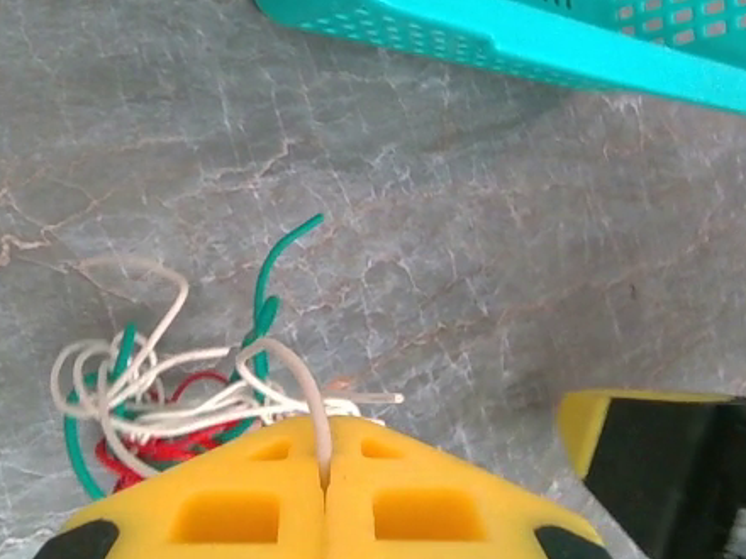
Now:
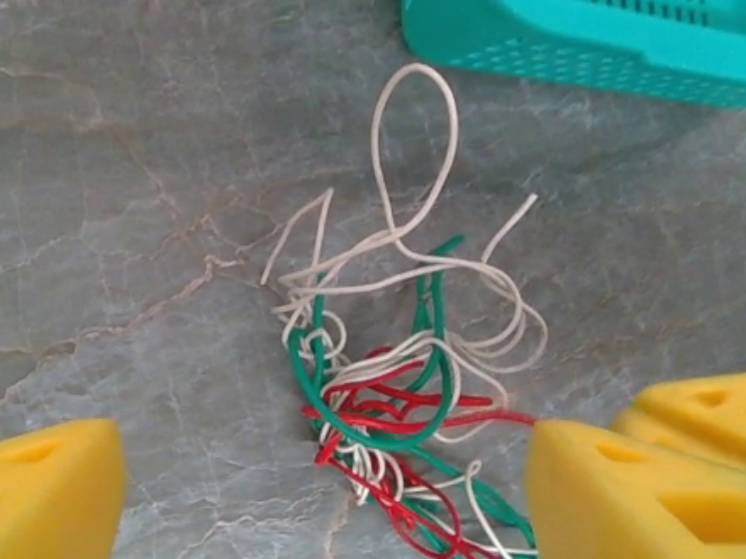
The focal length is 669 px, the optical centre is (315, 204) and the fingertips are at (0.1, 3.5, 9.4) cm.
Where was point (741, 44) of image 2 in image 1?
[590, 36]
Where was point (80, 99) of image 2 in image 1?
out of view
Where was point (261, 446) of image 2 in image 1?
[64, 451]
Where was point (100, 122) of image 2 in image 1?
out of view
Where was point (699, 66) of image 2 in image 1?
[546, 57]
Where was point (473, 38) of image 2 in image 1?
[321, 4]
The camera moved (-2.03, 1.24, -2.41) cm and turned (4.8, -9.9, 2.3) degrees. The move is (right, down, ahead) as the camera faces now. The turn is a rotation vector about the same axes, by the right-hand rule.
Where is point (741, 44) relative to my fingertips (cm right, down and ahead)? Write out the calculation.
Same point in image 1: (590, 36)
Lens distortion: small
Without the rotation = (590, 36) rotated by (-4.8, 9.9, -2.3) degrees = (723, 68)
Disparity in y = 68 - 44 = 24 px
Pixels from centre = 68 - 204 = -136 px
Depth = (focal length * move down - pixels from centre * move ahead) / disparity = (669 * 1.24 - (-136) * (-2.41)) / 24 = (829.56 - 327.76) / 24 = 501.8 / 24 = 20.9 cm
Right of the camera ≈ 13.5 cm
Down from the camera ≈ -5.1 cm
Offset = (right, down, depth) - fingertips = (13.5, -5.1, 20.9) - (0.1, 3.5, 9.4) = (13.4, -8.6, 11.5) cm
If I closed now, would that point be between the fingertips? no
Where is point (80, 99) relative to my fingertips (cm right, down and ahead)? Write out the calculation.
Same point in image 1: out of view, so can't triangulate
Depth ≈ 24.1 cm
Right of the camera = (x - centre x) * depth / focal length = (80 - 315) * 24.1 / 669 = -8.5 cm
Down from the camera = (y - centre y) * depth / focal length = (99 - 204) * 24.1 / 669 = -3.8 cm
Offset = (right, down, depth) - fingertips = (-8.5, -3.8, 24.1) - (0.1, 3.5, 9.4) = (-8.6, -7.3, 14.7) cm
If I closed now, would that point be between the fingertips? no
